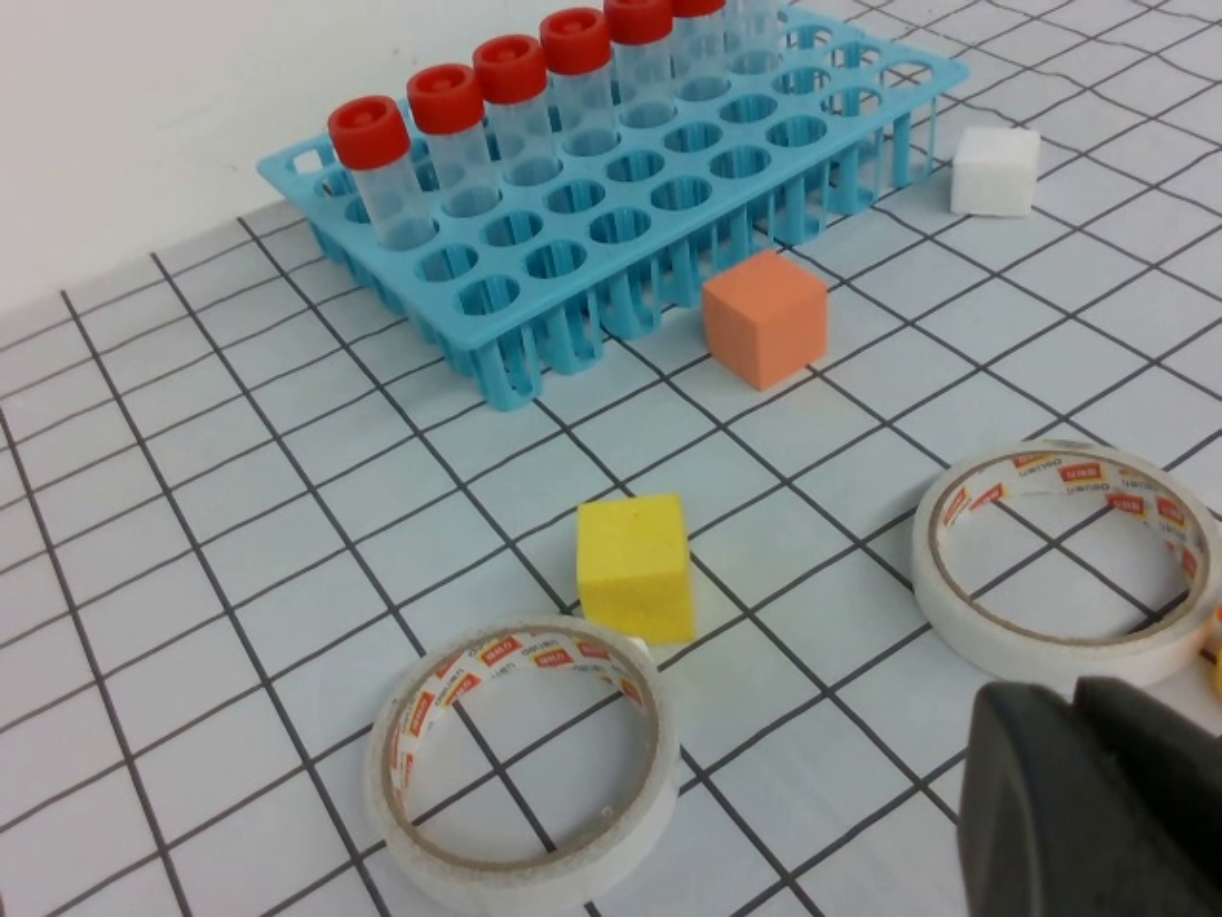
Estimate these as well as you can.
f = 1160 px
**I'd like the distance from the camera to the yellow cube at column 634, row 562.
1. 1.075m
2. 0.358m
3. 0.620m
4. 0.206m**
2. 0.358m

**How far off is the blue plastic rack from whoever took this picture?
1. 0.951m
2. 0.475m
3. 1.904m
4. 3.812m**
2. 0.475m

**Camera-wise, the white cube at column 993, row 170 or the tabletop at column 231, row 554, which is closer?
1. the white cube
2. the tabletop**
2. the tabletop

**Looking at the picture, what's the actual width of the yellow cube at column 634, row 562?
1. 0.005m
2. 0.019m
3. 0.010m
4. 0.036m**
4. 0.036m

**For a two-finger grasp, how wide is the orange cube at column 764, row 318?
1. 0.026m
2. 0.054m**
2. 0.054m

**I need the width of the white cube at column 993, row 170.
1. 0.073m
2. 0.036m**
2. 0.036m

